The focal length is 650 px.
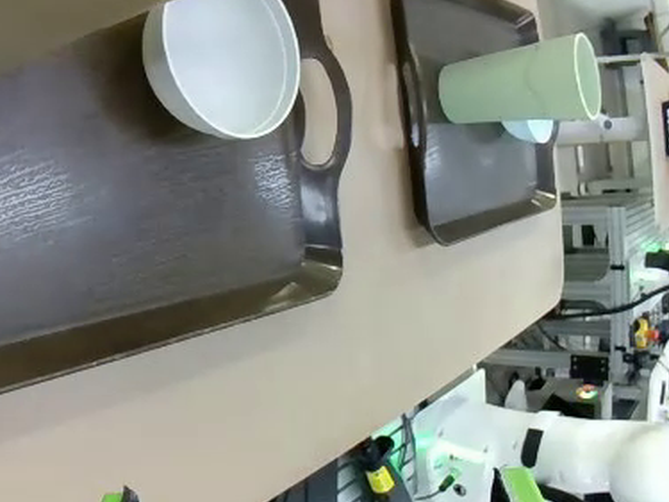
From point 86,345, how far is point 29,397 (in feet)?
0.146

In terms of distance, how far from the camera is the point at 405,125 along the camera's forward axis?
634mm

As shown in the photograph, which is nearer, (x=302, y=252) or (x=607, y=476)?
(x=302, y=252)

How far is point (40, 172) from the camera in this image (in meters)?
0.329

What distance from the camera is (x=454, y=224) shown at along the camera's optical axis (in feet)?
2.277

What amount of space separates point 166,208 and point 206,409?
14.2 cm

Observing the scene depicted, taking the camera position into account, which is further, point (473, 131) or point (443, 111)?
point (473, 131)

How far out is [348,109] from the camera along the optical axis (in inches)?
19.65

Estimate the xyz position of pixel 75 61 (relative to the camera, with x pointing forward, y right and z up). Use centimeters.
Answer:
(34.4, -14.8, 11.1)

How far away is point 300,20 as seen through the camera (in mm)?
489

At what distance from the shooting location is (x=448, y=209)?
0.695 metres

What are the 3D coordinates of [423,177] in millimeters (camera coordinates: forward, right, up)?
(621, 87, 71)

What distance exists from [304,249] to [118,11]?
1.013 feet

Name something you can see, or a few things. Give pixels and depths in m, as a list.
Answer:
- white bowl [225,50]: 0.413 m

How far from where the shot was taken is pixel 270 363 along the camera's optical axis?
482 mm

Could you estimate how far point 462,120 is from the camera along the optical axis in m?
0.680

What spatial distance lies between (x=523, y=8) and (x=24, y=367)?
32.21 inches

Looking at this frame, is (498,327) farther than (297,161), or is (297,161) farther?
(498,327)
